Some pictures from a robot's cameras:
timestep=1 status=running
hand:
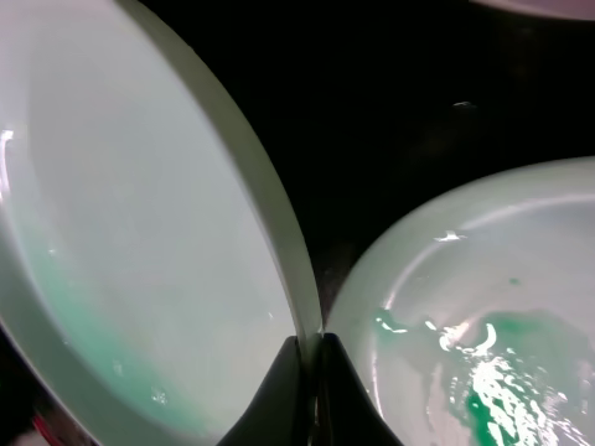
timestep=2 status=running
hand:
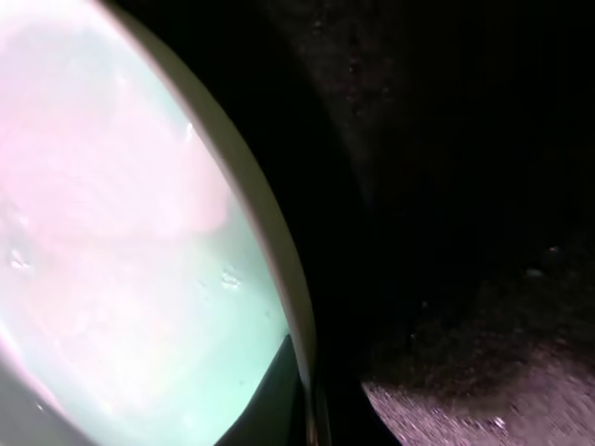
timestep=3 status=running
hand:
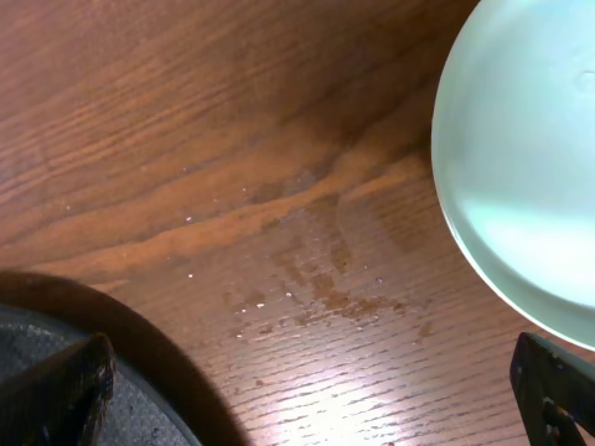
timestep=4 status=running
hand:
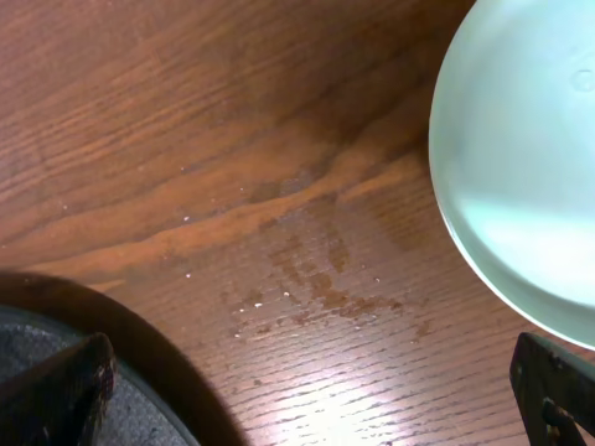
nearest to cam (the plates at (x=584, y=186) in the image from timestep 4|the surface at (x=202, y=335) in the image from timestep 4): plates at (x=584, y=186) in the image from timestep 4
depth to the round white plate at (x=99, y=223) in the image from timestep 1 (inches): 5.9
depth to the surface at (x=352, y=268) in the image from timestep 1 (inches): 6.5
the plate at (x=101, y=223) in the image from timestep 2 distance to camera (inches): 4.8
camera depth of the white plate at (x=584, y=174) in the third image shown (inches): 7.3
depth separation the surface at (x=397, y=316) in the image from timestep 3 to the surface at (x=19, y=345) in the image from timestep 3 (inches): 1.9
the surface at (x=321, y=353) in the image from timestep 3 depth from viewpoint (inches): 8.7
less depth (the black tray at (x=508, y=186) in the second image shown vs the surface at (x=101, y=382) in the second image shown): black tray at (x=508, y=186) in the second image shown
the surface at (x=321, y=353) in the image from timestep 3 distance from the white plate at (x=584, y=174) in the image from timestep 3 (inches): 6.3
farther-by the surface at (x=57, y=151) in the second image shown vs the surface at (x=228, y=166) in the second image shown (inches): 1.3
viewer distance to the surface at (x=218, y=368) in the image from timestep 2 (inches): 4.6
